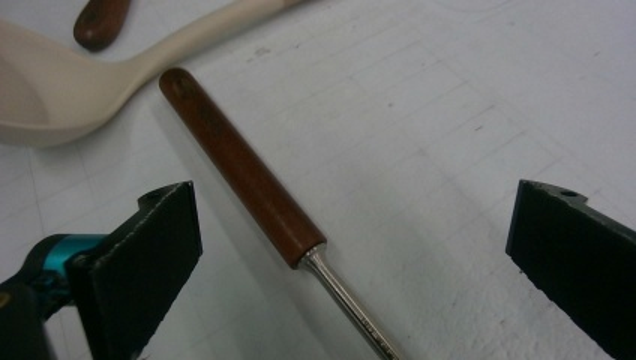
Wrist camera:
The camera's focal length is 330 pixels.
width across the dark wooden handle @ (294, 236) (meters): 0.017
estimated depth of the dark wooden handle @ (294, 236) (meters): 0.120
